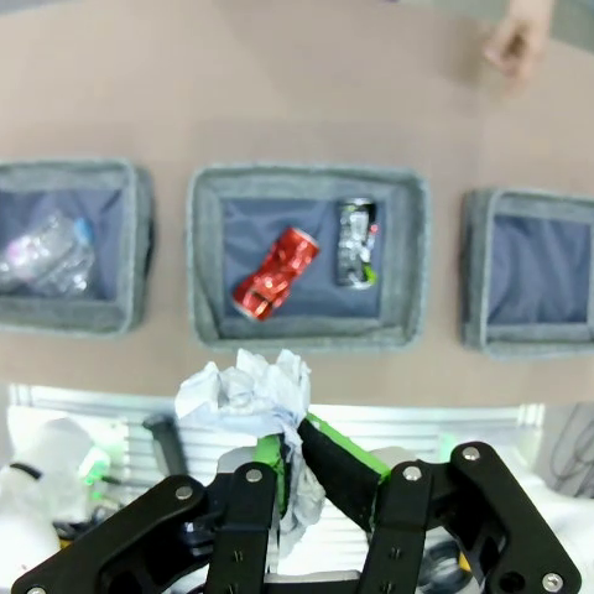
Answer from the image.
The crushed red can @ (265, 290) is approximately 1.8 inches in width.
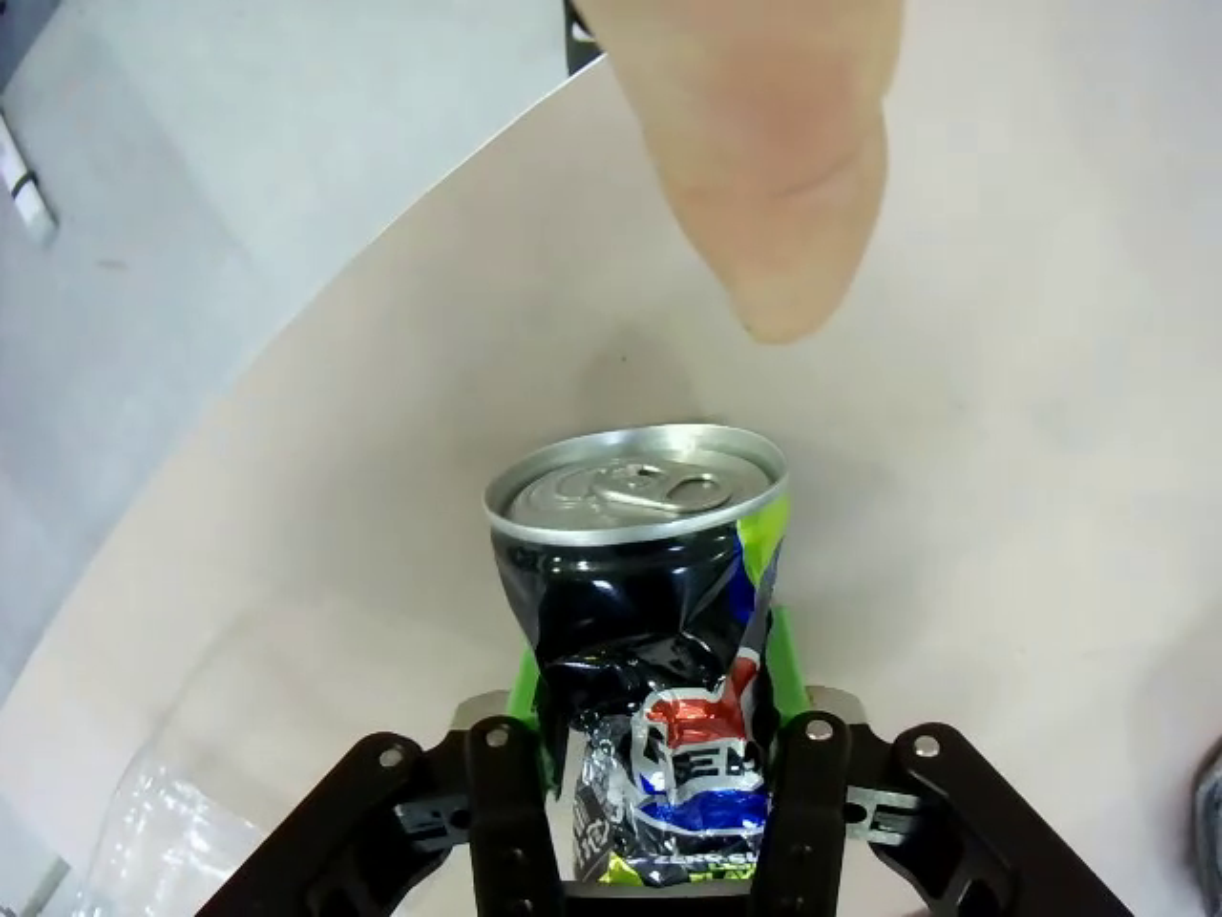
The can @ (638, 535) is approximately 1.9 inches in width.
